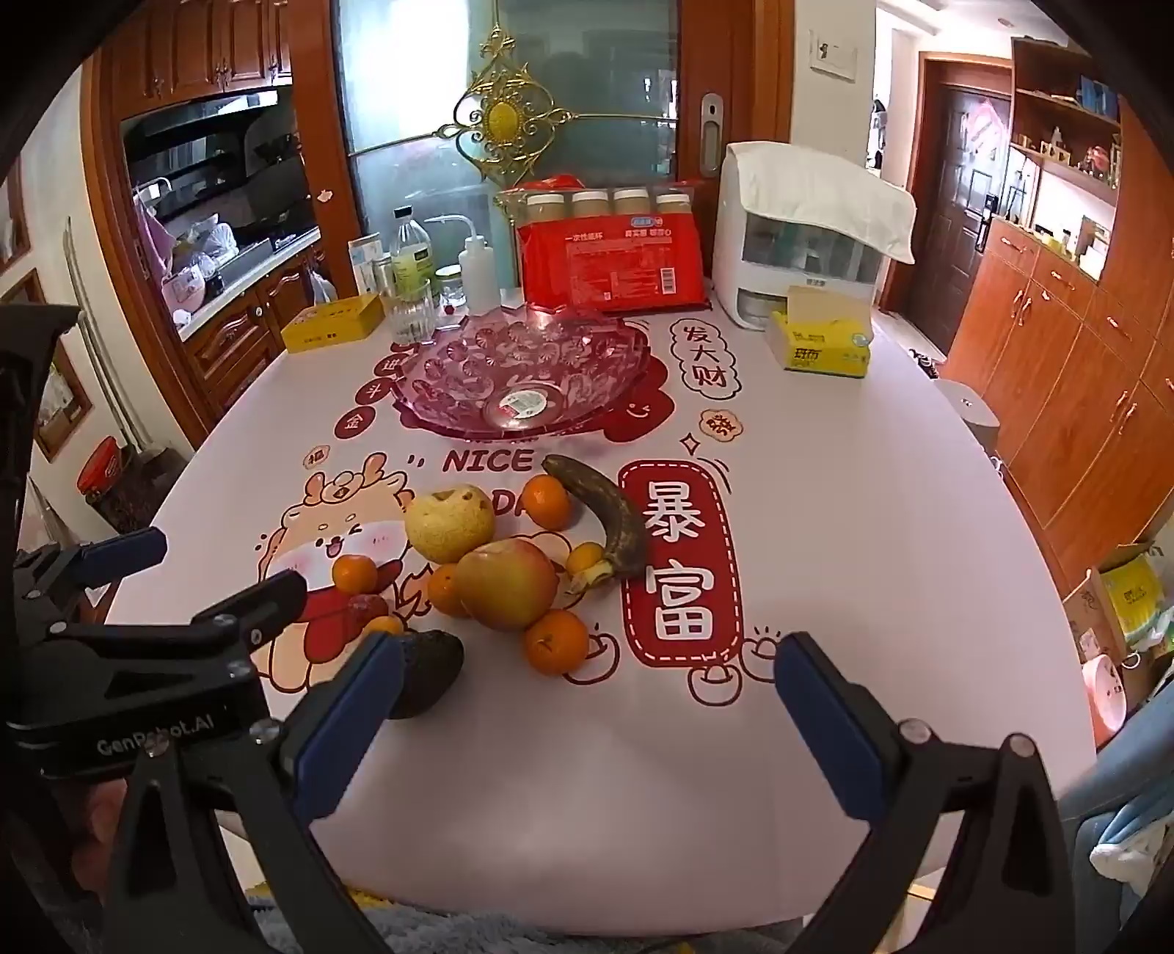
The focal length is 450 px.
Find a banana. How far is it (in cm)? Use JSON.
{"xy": [625, 551], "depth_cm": 32.2}
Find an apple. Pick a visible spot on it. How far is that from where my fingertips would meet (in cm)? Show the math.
Where the fingertips would meet: at (592, 628), depth ~ 12.9 cm
Apple: at (507, 581), depth ~ 27.3 cm
Forward = object depth - fingertip depth = 27.3 - 12.9 = 14.4 cm
Right of the fingertips ~ -5.2 cm
Down from the fingertips ~ 1.1 cm
Distance = sqrt(forward**2 + right**2 + down**2) = sqrt(14.4**2 + (-5.2)**2 + 1.1**2) = 15.3 cm
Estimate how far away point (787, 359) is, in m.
0.539
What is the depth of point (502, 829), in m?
0.225
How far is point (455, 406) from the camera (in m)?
0.488
